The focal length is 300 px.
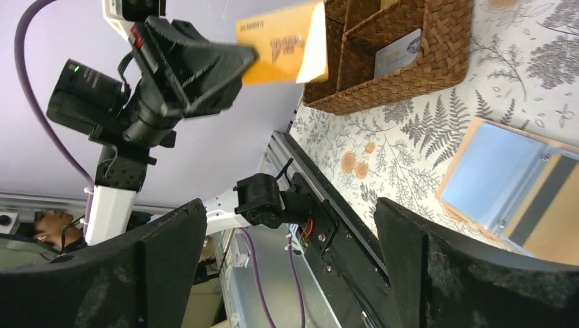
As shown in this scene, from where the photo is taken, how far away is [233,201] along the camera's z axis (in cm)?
52.6

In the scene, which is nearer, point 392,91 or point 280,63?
point 280,63

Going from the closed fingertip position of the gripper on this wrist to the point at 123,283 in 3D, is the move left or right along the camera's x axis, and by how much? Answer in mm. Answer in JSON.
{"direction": "left", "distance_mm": 43}

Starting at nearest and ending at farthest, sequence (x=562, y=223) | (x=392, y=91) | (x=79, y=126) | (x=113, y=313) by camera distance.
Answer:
(x=113, y=313) < (x=562, y=223) < (x=79, y=126) < (x=392, y=91)

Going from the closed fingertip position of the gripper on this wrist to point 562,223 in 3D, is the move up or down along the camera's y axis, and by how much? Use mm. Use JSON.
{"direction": "down", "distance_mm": 28}

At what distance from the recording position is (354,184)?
494mm

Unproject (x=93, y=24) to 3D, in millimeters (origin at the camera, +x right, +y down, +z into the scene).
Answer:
(-389, -280, 570)

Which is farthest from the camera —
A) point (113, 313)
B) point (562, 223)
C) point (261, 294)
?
point (261, 294)

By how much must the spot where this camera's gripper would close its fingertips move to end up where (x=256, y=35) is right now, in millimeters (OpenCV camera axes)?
(-28, -125, 88)

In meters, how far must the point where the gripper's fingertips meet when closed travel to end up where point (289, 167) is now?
0.561

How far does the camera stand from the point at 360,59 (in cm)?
46.0

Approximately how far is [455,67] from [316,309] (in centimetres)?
43.5

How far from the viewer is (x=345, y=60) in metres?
0.447

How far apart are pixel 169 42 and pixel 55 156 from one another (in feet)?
1.955

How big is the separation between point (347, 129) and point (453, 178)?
0.767 feet

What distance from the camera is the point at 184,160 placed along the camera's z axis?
2.581 feet

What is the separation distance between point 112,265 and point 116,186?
0.367 meters

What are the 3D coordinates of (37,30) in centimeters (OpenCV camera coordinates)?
(-47.6, -25.5, 54.5)

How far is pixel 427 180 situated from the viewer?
1.216 feet

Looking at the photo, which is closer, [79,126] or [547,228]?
[547,228]

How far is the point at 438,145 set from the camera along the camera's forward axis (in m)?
0.366

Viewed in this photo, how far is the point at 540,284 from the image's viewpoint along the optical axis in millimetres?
50

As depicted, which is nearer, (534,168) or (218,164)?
(534,168)

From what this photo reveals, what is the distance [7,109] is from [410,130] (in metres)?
0.767

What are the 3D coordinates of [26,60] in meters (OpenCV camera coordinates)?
(-0.511, -0.206, 0.563)

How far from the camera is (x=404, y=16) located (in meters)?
0.385
